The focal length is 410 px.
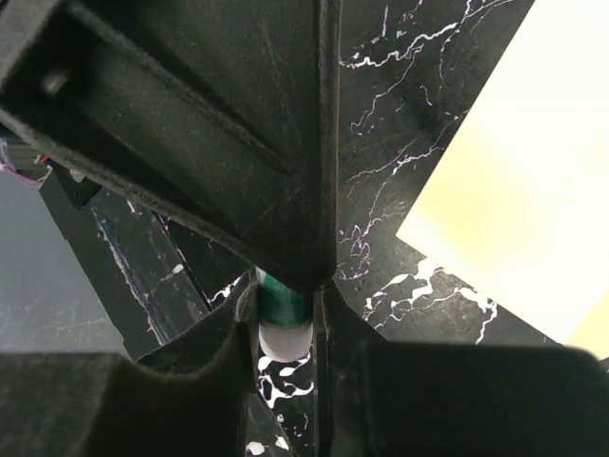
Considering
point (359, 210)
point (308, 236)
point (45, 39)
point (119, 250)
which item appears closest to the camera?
point (45, 39)

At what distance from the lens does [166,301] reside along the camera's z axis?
373 millimetres

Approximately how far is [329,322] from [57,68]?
72mm

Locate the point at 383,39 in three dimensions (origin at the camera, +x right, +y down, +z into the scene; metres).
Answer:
(0.048, -0.115, 0.251)

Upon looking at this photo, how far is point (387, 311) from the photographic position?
274mm

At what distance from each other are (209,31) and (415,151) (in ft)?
0.639

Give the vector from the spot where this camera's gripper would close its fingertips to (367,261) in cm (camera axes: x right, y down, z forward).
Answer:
(4.8, 0.3, 12.7)

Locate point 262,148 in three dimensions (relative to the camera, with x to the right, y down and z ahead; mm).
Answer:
(-9, -17, 86)

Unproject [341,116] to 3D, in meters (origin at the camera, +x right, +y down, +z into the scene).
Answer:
(0.024, -0.073, 0.271)

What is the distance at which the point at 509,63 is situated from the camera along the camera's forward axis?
22.0 centimetres

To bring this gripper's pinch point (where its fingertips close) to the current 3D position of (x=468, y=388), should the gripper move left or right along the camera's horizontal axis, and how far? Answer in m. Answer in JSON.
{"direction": "right", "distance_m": 0.018}

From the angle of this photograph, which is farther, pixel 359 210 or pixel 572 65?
pixel 359 210

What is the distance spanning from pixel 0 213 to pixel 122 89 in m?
0.522

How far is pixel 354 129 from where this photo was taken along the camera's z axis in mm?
267

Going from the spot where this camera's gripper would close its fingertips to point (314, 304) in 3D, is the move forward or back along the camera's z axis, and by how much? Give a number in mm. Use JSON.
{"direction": "back", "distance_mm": 39}

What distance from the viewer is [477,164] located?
0.769 ft

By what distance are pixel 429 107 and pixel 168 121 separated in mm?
197

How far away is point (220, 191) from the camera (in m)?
0.090

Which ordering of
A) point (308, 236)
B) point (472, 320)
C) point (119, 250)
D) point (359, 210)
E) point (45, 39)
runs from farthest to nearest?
1. point (119, 250)
2. point (359, 210)
3. point (472, 320)
4. point (308, 236)
5. point (45, 39)

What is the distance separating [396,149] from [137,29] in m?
0.204

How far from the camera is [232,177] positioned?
0.292 feet

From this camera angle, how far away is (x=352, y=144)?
0.269m

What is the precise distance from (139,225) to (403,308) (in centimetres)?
24.7

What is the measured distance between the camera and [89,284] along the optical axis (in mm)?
423

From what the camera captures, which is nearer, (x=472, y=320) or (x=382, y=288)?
(x=472, y=320)

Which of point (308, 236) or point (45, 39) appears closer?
point (45, 39)

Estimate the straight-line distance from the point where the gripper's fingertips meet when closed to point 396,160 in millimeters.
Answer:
139
